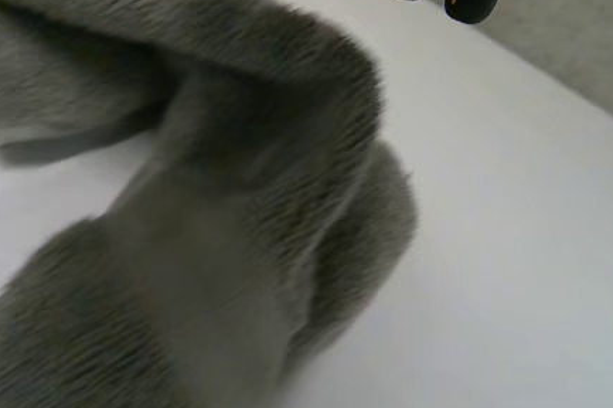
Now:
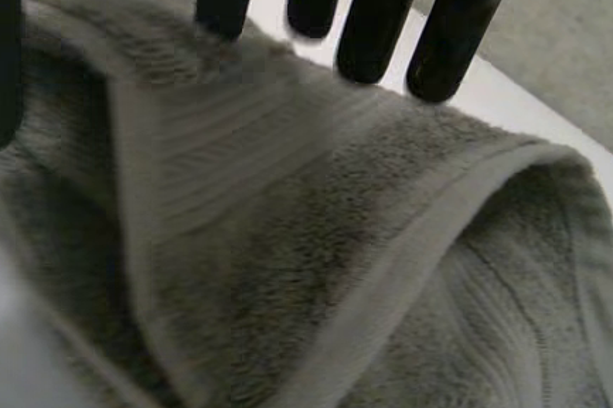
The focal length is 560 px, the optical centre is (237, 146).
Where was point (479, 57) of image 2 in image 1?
[507, 50]
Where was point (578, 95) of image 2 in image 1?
[604, 80]
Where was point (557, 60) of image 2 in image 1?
[582, 49]
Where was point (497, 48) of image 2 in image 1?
[524, 41]
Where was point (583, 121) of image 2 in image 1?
[611, 104]
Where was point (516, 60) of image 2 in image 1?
[542, 51]
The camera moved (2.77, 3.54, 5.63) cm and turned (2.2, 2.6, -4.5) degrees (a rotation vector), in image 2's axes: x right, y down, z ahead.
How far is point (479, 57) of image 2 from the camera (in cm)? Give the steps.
Match in image 1: (507, 50)
Lens distortion: small
Without the rotation = (507, 50) rotated by (-2.2, -2.6, 4.5) degrees = (481, 94)
Shift in y = 94 − 57 = 37 px
Pixels from centre = 94 − 146 = -52 px
Depth = (focal length × move down − pixels from centre × move ahead) ÷ shift = (560 × 3.54 − (-52) × 5.63) ÷ 37 = (1982.4 − (-292.76)) ÷ 37 = 2275.16 ÷ 37 = 61.5 cm
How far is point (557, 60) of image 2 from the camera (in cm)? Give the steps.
Match in image 1: (582, 49)
Lens distortion: small
Without the rotation = (582, 49) rotated by (-2.2, -2.6, 4.5) degrees = (552, 99)
Shift in y = 99 − 60 = 39 px
Pixels from centre = 99 − 146 = -47 px
Depth = (focal length × move down − pixels from centre × move ahead) ÷ shift = (560 × 3.54 − (-47) × 5.63) ÷ 39 = (1982.4 − (-264.61)) ÷ 39 = 2247.01 ÷ 39 = 57.6 cm
